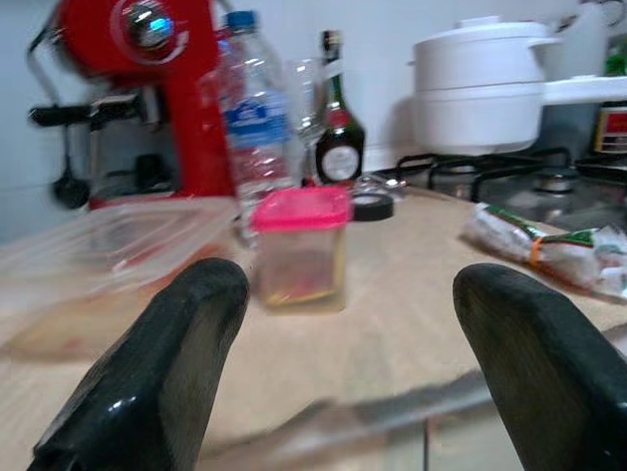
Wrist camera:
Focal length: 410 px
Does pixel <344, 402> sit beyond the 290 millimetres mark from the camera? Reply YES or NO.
NO.

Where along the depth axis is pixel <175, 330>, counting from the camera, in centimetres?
6.6 centimetres.

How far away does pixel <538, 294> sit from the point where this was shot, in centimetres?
7.4 centimetres.

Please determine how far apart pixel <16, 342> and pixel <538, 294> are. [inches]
11.3 inches.

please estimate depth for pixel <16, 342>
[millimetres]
249 millimetres.

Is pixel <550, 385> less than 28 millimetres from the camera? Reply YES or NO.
NO.

